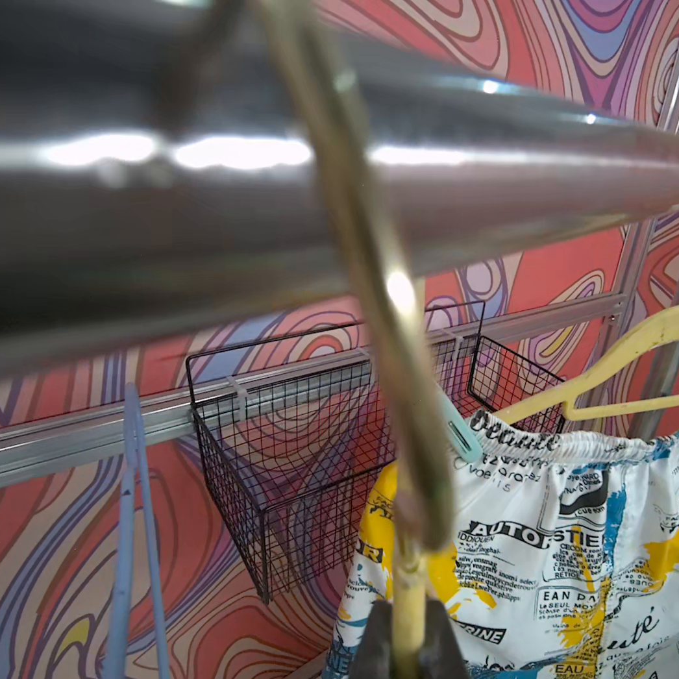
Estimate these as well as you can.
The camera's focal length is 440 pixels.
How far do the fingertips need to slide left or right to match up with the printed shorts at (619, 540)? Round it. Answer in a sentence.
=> With respect to the gripper tips, the lateral displacement of the printed shorts at (619, 540) is 0.16m to the right.
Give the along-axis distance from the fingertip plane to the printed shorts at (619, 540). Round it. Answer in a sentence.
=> Counting only the direction the gripper points, the printed shorts at (619, 540) are ahead of the jaw tips by 0.18m.
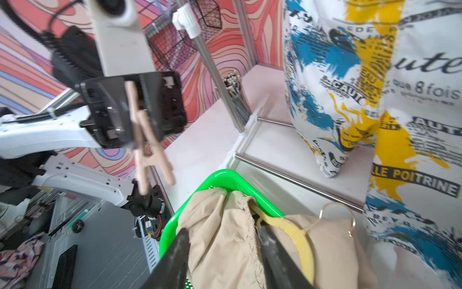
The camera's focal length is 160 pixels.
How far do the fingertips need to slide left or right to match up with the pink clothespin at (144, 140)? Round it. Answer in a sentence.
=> With respect to the gripper tips, the lateral displacement of the pink clothespin at (144, 140) is 0.06m to the left.
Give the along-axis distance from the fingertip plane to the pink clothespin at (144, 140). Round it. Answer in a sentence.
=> Counting only the direction the gripper points, the pink clothespin at (144, 140) is ahead of the jaw tips by 0.05m.
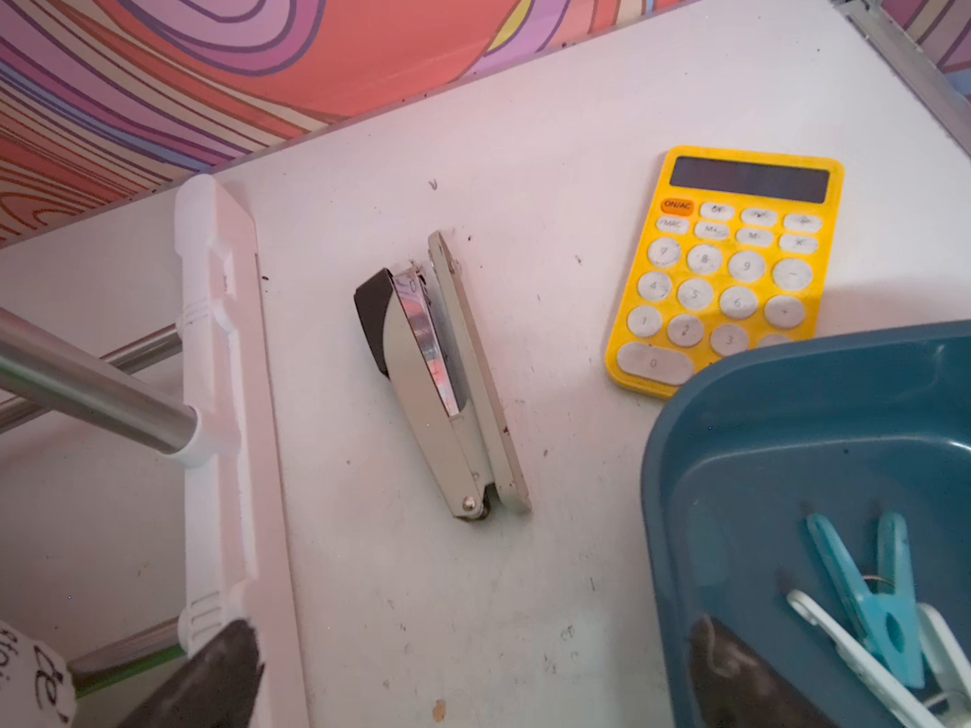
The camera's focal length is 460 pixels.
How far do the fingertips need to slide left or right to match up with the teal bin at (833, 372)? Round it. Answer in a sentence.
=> With respect to the gripper tips, the lateral displacement of the teal bin at (833, 372) is 0.13m to the right.
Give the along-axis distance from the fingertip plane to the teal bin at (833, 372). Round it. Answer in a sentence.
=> Counting only the direction the gripper points, the teal bin at (833, 372) is ahead of the jaw tips by 0.09m.
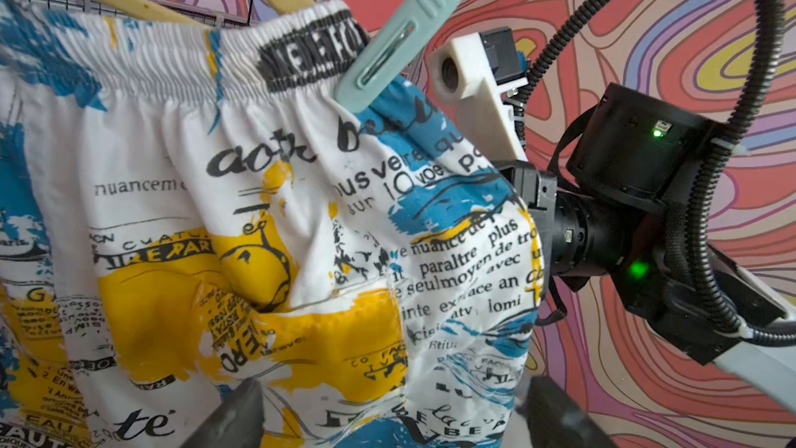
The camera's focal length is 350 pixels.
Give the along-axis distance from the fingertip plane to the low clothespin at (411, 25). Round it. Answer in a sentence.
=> Counting only the direction the gripper points, the low clothespin at (411, 25) is ahead of the jaw tips by 0.06m.
